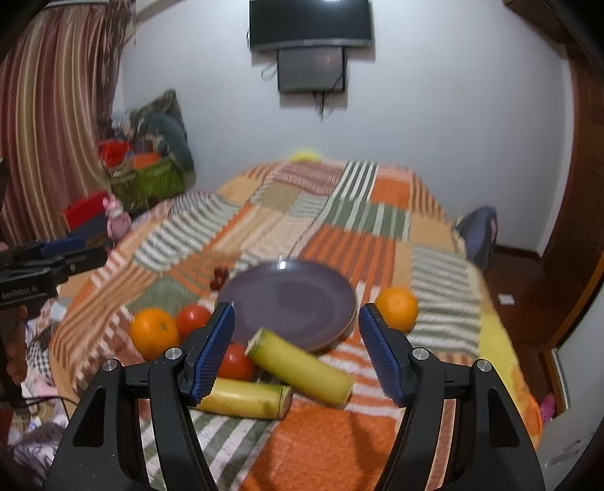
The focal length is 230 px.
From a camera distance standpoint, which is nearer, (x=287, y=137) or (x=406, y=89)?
(x=406, y=89)

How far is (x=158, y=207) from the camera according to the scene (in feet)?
3.48

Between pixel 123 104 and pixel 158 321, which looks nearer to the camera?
pixel 158 321

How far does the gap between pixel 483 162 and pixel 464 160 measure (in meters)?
0.16

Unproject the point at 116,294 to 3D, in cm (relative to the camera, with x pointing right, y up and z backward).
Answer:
(-33.8, -8.2, -34.0)

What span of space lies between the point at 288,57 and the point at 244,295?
1339 millimetres

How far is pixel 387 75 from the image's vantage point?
98.4 centimetres

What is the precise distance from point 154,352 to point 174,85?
1.85 meters

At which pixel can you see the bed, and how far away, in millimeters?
(377, 234), 497 millimeters

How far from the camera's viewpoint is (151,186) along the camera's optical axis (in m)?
1.33

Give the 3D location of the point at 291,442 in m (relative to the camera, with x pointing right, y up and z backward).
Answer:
(-0.003, -0.167, -0.153)

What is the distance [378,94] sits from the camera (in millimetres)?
1069

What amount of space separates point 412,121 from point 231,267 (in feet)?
4.36

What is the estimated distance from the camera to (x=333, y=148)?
1327mm

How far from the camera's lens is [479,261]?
108.8 cm

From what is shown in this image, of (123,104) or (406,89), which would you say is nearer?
(406,89)

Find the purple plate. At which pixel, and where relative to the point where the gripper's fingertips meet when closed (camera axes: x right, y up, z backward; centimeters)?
(298, 298), offset (0.3, -3.2, -20.4)

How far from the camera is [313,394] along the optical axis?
0.19m

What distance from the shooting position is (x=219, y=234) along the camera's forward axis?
50.8cm
